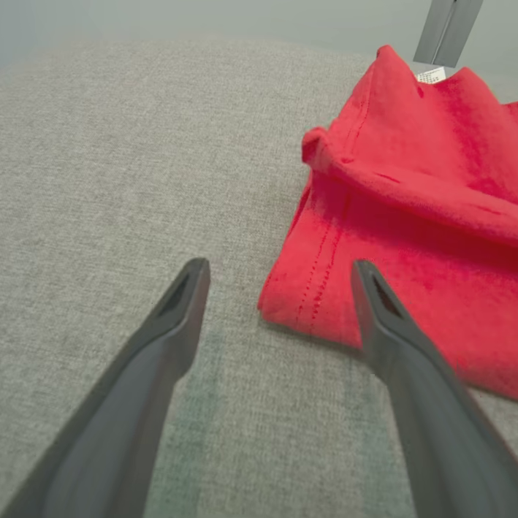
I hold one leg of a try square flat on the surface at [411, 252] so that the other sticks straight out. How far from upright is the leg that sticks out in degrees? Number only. 13
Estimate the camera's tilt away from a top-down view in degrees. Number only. 37
